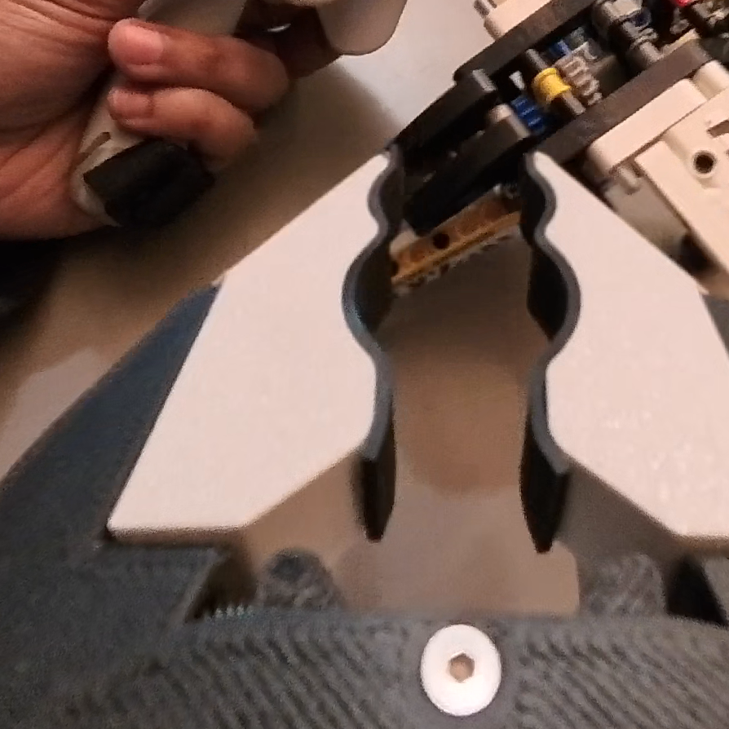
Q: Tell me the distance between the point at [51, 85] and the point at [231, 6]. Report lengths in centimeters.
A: Roughly 5.4 cm.
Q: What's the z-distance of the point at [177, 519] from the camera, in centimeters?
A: Approximately 7.3 cm.
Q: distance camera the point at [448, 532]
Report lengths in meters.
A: Approximately 0.204 m.
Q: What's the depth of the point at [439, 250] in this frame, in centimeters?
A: Close to 17.8 cm.
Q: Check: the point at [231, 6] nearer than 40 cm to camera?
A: yes
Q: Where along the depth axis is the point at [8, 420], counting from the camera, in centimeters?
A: It's 21.3 cm away.
